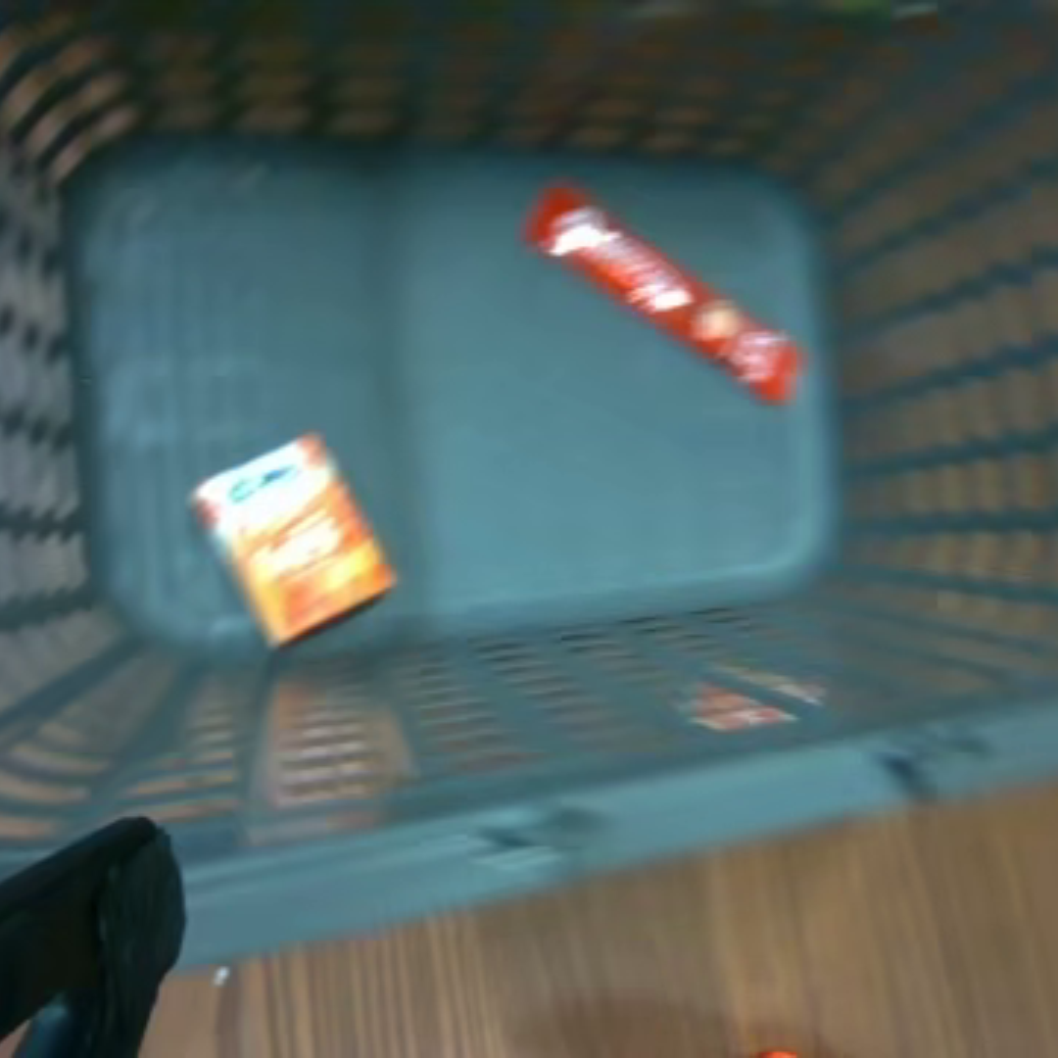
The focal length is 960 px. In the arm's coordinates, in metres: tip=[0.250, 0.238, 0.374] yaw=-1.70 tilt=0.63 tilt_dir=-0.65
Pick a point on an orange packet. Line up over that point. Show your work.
Orange packet: at (280, 512)
Where the gripper would land: (397, 670)
Error right in the picture: about -0.045 m
Error up in the picture: about 0.063 m
Picture right, in the arm's axes = (cos(yaw), sin(yaw)) = (cos(-1.70), sin(-1.70)) = (-0.129, -0.992)
Picture up, in the arm's axes = (-sin(yaw), cos(yaw)) = (0.992, -0.129)
Move = error right * picture right + error up * picture up = -0.045 * (-0.129, -0.992) + 0.063 * (0.992, -0.129) = (0.068, 0.037) m
Goal = tip + move = (0.250, 0.238) + (0.068, 0.037) = (0.318, 0.275) m
Length of the move = sqrt(0.068^2 + 0.037^2) = 0.077 m
Lined up to begin with (within 0.02 m)? 0.077 >= 0.02, so no
